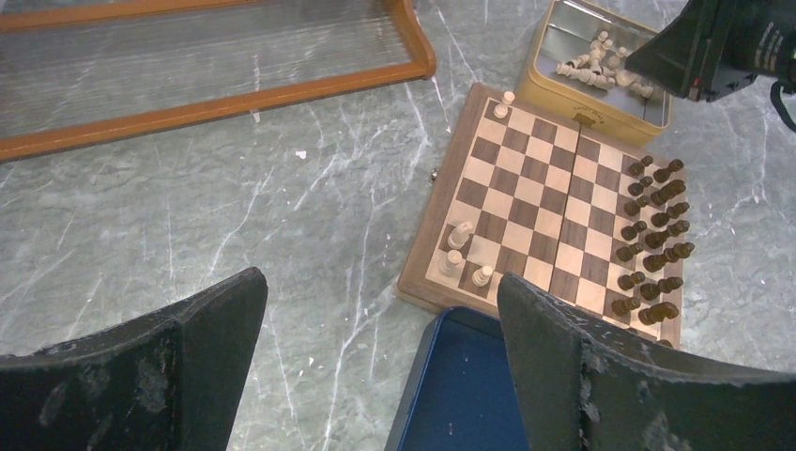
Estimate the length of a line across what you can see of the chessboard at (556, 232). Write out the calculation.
True size ≈ 29.0 cm
Opposite edges: (432, 187), (680, 277)
Size in pixels = √((680 - 432)² + (277 - 187)²) = 264 px
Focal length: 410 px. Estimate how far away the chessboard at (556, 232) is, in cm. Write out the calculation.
Depth = focal length · true size / size in pixels = 410 · 29.0 / 264 = 45.0 cm
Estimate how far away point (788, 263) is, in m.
0.499
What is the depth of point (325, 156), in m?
0.457
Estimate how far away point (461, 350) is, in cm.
38.8
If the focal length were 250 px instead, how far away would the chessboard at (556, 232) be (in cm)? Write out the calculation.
Depth = focal length · true size / size in pixels = 250 · 29.0 / 264 = 27.5 cm
